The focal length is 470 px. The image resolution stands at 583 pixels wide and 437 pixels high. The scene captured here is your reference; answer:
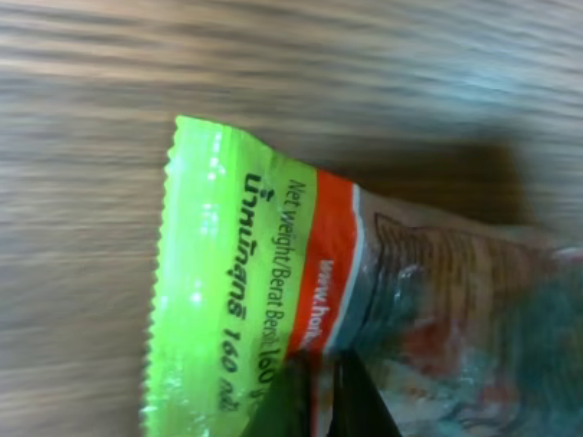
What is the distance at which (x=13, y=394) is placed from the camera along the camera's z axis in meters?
0.092

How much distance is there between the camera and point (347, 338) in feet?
0.306

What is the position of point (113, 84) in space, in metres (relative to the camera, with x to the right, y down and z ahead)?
(-0.030, -0.023, 0.081)

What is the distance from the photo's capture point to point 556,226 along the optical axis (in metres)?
0.127

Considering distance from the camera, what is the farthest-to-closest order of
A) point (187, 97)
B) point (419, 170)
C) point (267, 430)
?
point (419, 170) > point (187, 97) > point (267, 430)

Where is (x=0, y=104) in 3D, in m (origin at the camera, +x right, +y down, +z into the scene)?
(-0.046, -0.018, 0.077)

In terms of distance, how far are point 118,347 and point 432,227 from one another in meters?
0.070

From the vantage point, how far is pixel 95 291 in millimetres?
91

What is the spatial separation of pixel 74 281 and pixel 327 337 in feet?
0.160

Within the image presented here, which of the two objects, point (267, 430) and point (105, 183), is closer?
point (267, 430)

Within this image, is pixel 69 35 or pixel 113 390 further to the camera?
pixel 113 390

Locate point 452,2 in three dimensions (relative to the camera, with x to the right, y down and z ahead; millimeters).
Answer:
(35, -46, 97)

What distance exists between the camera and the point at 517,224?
12.2cm

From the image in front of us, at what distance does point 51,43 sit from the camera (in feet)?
0.251

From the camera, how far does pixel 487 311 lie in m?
0.098

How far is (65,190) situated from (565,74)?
0.116 metres

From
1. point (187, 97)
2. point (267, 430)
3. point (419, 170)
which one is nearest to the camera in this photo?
point (267, 430)

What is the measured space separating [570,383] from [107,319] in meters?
0.094

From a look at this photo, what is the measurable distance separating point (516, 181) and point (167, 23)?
0.091m

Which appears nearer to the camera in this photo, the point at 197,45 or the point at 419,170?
the point at 197,45

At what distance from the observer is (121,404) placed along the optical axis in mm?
100

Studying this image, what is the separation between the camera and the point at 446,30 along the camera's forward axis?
9.8 cm

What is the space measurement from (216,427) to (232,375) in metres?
0.012
